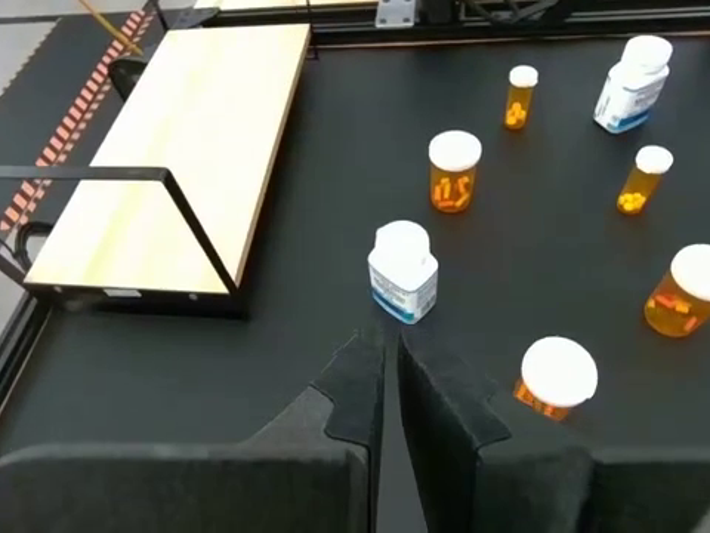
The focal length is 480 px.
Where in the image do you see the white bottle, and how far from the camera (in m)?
(403, 270), 0.350 m

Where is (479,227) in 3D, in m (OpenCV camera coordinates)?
(0.118, -0.037, 0.455)

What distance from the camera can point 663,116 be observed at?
513mm

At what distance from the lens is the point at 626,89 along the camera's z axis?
18.37 inches

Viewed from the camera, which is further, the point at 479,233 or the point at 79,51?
the point at 79,51

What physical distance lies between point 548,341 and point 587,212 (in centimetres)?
19.4

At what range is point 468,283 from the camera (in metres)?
0.42

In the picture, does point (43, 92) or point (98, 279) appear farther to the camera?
point (43, 92)

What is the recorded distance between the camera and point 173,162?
0.48 m

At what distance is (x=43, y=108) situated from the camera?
207.0cm

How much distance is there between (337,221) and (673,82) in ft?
1.36

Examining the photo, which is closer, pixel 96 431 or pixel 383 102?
pixel 96 431

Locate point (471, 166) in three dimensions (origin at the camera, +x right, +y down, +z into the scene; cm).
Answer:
(10.1, -8.7, 41.9)

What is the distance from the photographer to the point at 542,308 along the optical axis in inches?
15.84

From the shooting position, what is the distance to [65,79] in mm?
2178

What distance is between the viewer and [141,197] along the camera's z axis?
0.46 m

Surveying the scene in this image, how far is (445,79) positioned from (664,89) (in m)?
0.24

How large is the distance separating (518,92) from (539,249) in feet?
0.56
